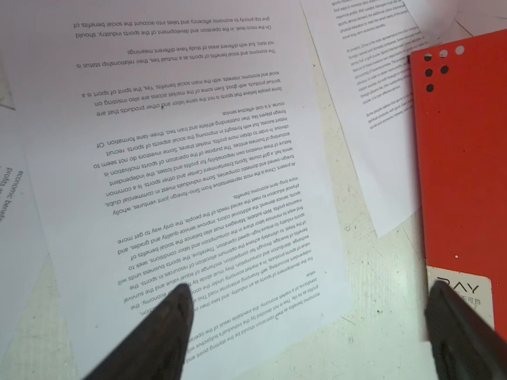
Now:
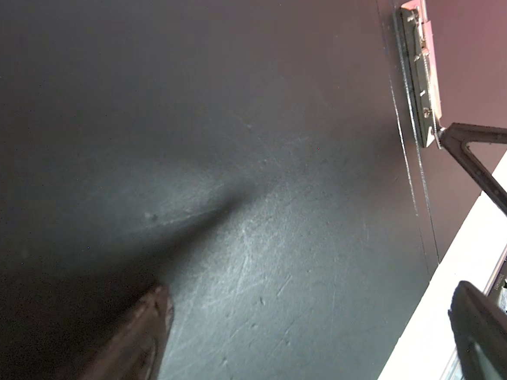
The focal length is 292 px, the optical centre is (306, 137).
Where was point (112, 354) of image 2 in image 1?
on the gripper
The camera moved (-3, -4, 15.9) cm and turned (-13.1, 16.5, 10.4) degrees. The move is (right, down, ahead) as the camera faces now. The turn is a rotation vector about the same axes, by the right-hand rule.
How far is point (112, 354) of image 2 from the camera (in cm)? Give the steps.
Match in image 1: it moves with the camera, so can't triangulate
Depth by eye ≈ 6.8 cm
